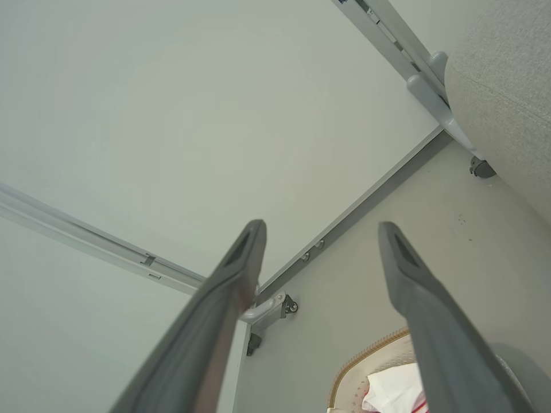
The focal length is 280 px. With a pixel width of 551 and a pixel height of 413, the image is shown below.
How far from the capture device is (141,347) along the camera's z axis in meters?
0.813

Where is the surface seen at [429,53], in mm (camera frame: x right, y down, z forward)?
(357, -358, 609)

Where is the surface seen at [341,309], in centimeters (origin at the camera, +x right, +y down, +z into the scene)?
(18.8, 29.8, 79.0)

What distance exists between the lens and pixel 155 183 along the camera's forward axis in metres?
0.878

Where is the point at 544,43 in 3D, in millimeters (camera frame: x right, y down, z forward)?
(250, -153, 223)

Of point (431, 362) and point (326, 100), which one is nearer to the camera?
point (431, 362)

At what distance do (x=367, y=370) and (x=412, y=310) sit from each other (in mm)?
491

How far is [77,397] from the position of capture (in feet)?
2.217

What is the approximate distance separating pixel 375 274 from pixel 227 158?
20.57 inches

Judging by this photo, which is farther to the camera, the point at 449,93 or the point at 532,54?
the point at 449,93

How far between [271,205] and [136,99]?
0.453m

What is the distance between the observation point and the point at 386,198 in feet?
2.822

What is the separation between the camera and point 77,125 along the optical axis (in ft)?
2.581

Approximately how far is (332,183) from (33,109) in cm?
81.2

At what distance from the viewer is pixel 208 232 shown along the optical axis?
3.210 ft

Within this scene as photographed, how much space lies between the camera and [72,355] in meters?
0.720

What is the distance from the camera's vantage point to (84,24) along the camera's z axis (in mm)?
646

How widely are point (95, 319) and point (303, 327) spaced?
0.583 m

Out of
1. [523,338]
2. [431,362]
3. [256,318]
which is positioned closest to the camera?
[431,362]

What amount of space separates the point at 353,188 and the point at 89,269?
0.804 metres

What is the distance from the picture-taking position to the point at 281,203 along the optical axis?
0.891 metres

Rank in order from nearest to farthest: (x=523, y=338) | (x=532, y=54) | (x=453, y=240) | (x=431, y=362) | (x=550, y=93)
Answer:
1. (x=431, y=362)
2. (x=550, y=93)
3. (x=532, y=54)
4. (x=523, y=338)
5. (x=453, y=240)

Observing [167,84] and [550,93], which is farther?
[167,84]
